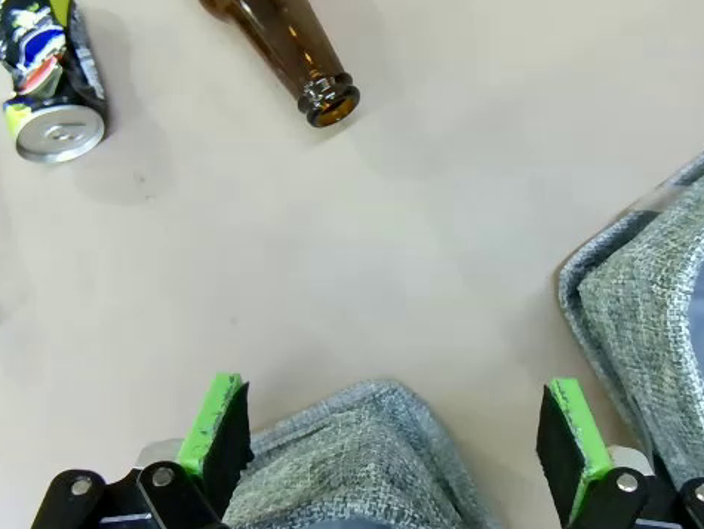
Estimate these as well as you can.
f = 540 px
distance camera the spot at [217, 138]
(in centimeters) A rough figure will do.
26
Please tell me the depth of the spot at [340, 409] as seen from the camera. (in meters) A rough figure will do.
0.24
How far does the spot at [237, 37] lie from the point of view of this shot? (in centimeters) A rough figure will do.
26
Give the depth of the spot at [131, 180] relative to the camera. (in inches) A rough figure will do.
11
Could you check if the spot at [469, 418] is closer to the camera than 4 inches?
no
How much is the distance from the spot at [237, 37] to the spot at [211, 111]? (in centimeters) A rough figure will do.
4
